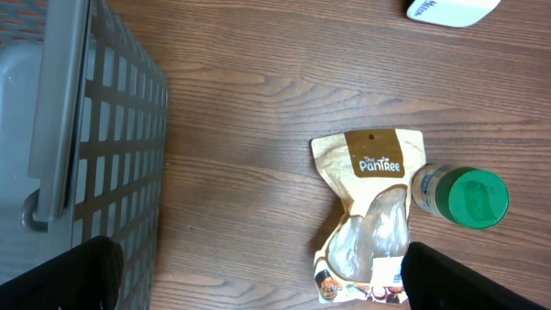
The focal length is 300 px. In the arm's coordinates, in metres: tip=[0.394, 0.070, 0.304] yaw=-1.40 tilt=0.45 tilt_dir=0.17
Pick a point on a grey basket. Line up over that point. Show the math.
Grey basket: pixel (66, 94)
Going straight down, the gripper lands at: (258, 172)
Offset right in the image: about -0.083 m
Offset up in the image: about 0.056 m
Image right, in the arm's axes = (cos(yaw), sin(yaw)) = (cos(-1.40), sin(-1.40)) = (0.170, -0.985)
Image up, in the arm's axes = (-sin(yaw), cos(yaw)) = (0.985, 0.170)
Move = offset right * image right + offset up * image up = -0.083 * (0.170, -0.985) + 0.056 * (0.985, 0.170) = (0.041, 0.091) m
Goal = tip + move = (0.394, 0.070) + (0.041, 0.091) = (0.435, 0.161) m
Length of the move = sqrt(0.041^2 + 0.091^2) = 0.100 m
Already lined up (within 0.02 m)? 0.100 >= 0.02, so no
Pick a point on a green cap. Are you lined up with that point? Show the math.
Green cap: pixel (473, 191)
Going straight down, the gripper lands at: (258, 172)
Offset right in the image: about 0.233 m
Offset up in the image: about -0.012 m
Image right, in the arm's axes = (cos(yaw), sin(yaw)) = (cos(-1.40), sin(-1.40)) = (0.170, -0.985)
Image up, in the arm's axes = (-sin(yaw), cos(yaw)) = (0.985, 0.170)
Move = offset right * image right + offset up * image up = 0.233 * (0.170, -0.985) + (-0.012) * (0.985, 0.170) = (0.028, -0.232) m
Goal = tip + move = (0.394, 0.070) + (0.028, -0.232) = (0.422, -0.162) m
Length of the move = sqrt(0.028^2 + (-0.232)^2) = 0.234 m
Lined up (within 0.02 m)? 0.234 >= 0.02, so no
